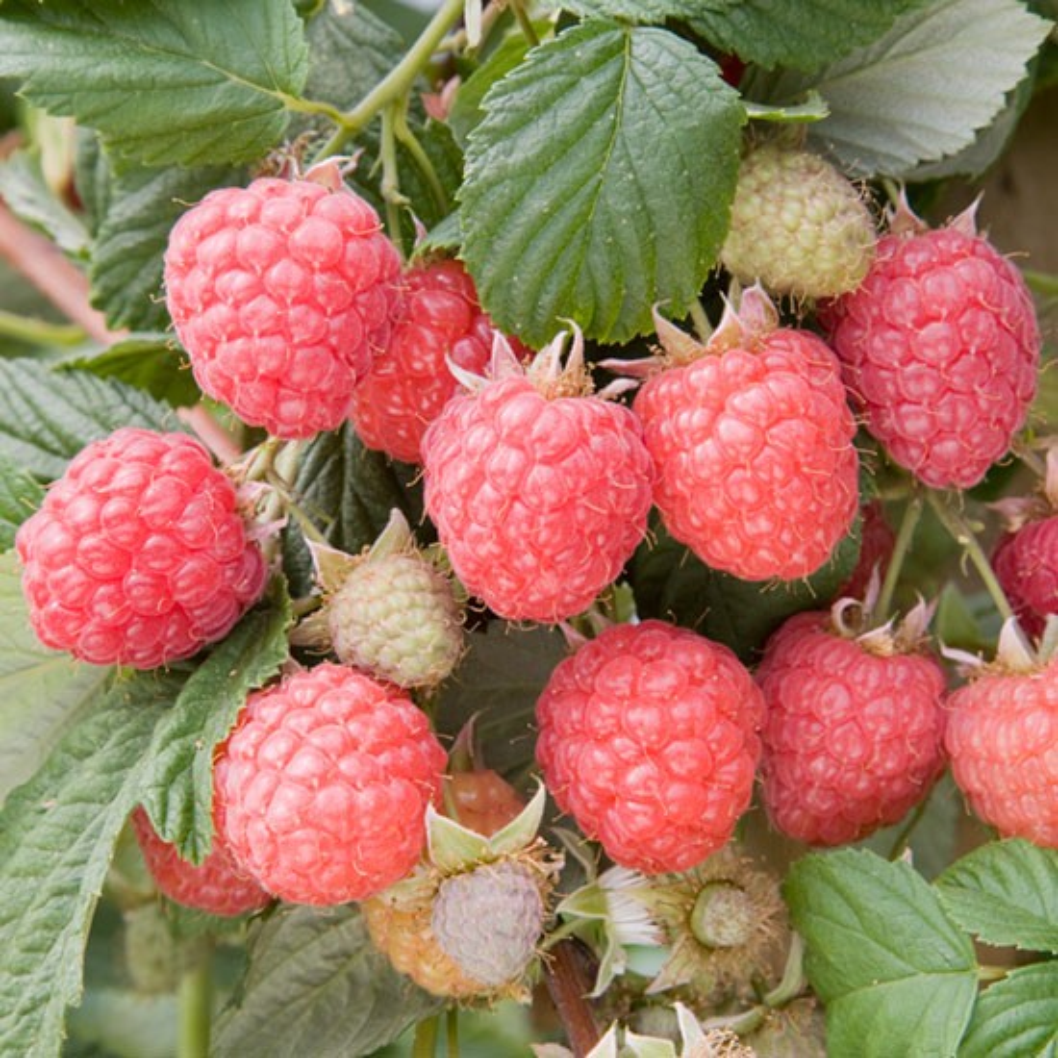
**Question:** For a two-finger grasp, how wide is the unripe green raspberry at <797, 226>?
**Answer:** Around 1.3 centimetres.

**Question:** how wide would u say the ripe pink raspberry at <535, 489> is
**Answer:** Around 2.0 centimetres.

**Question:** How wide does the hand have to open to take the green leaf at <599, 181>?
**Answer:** Around 2.5 centimetres.

